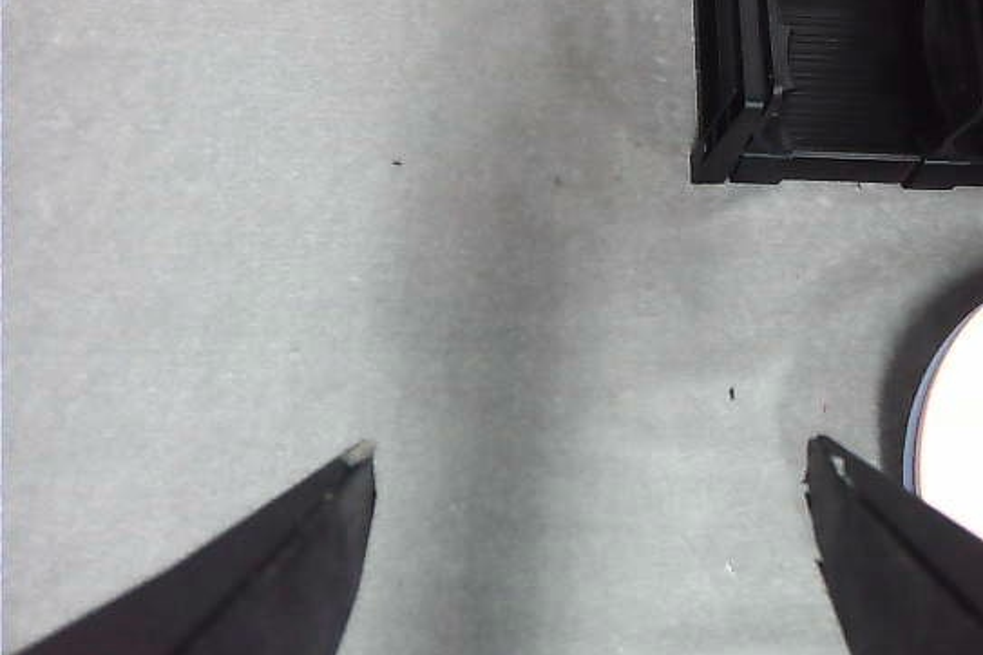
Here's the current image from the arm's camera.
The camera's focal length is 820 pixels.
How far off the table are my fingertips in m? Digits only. 0.230
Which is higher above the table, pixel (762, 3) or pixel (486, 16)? pixel (762, 3)
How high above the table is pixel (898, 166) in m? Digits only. 0.016
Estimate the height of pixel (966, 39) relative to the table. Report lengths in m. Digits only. 0.072
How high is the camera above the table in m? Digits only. 0.356
